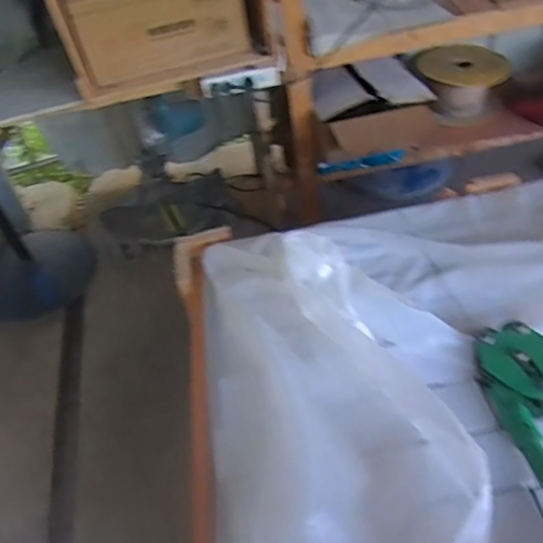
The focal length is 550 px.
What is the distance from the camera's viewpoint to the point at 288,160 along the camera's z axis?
2219 mm

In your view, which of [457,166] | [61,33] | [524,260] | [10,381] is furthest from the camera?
[457,166]

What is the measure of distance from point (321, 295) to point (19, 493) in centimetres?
114.1

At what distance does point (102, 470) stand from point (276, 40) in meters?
1.238

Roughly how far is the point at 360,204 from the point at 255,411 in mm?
1640

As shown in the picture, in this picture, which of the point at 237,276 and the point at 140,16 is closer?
the point at 237,276

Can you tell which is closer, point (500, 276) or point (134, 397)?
point (500, 276)

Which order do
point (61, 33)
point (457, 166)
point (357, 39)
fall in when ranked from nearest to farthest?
point (61, 33)
point (357, 39)
point (457, 166)

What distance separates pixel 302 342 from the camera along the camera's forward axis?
2.356 feet

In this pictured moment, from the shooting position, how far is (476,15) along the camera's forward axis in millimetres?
1629

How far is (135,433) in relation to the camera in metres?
1.524

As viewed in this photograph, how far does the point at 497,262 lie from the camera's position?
778 millimetres

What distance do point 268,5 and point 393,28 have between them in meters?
0.372

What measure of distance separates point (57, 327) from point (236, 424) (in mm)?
1448

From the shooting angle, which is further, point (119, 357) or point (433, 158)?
point (433, 158)

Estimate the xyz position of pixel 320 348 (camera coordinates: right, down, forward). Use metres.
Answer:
(0.062, 0.099, 0.710)

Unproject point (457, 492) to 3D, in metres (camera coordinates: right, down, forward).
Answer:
(0.184, 0.218, 0.546)

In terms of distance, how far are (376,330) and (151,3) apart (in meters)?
1.128

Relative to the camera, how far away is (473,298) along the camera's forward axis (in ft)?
2.487

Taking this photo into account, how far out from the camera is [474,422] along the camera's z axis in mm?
623

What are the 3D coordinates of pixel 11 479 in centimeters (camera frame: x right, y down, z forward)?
(-67.5, 54.1, 143.3)

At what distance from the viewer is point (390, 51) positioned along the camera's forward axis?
1.583 metres

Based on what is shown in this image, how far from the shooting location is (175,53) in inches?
58.70
